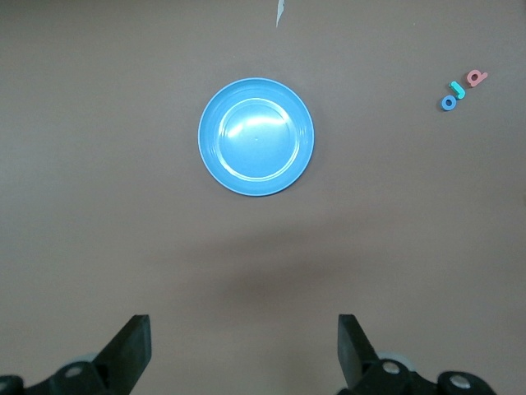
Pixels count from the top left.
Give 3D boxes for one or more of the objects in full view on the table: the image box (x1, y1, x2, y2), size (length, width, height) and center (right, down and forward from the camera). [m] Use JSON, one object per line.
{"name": "blue plate", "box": [198, 78, 314, 196], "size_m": [0.193, 0.193, 0.017], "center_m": [-0.011, -0.103, 0.555]}

